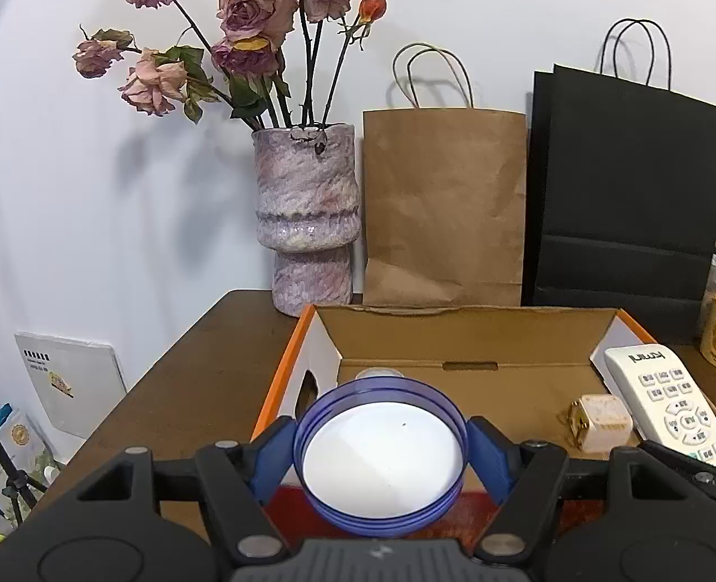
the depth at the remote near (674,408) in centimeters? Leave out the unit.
13.7
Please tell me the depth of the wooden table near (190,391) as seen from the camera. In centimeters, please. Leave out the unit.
38.3
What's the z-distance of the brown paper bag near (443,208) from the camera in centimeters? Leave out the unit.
48.6
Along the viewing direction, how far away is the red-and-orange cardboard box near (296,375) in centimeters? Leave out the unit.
30.5
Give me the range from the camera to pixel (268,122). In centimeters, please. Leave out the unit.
47.3
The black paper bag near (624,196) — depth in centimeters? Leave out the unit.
39.6
